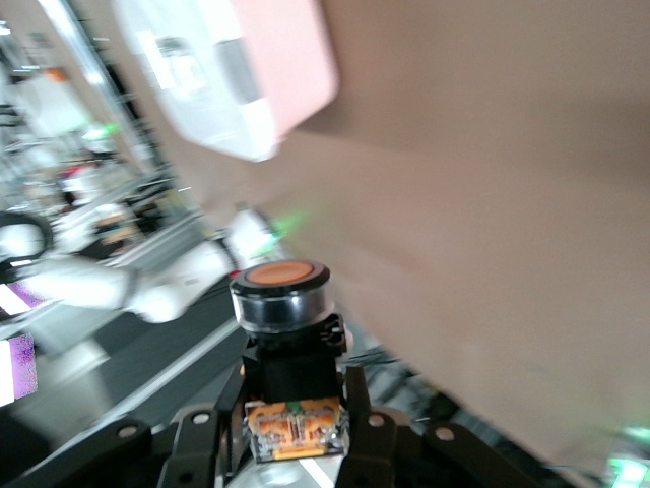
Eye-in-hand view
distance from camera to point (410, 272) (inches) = 27.1
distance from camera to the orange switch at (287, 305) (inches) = 4.8
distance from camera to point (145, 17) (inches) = 21.0
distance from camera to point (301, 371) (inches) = 5.1
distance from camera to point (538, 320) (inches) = 20.2
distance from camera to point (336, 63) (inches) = 20.8
